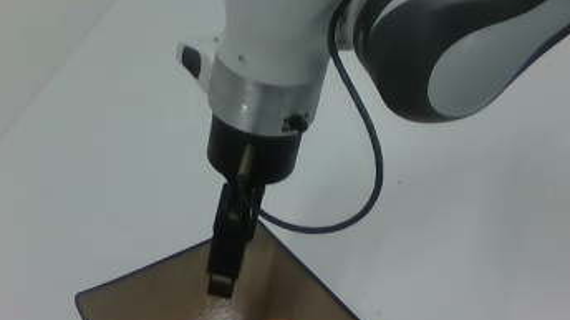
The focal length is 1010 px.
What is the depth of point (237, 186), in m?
0.809
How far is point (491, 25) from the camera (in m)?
0.661
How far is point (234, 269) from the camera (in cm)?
81.1
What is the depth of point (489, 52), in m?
0.664
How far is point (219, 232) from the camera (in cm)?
79.8
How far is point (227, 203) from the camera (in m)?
0.817
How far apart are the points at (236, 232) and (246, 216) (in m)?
0.030
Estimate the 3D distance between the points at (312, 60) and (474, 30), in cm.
12.7
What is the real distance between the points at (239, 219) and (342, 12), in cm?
17.9
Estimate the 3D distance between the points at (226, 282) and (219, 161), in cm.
10.8
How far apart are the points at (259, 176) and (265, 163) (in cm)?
1.3
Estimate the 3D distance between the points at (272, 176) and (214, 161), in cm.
4.8
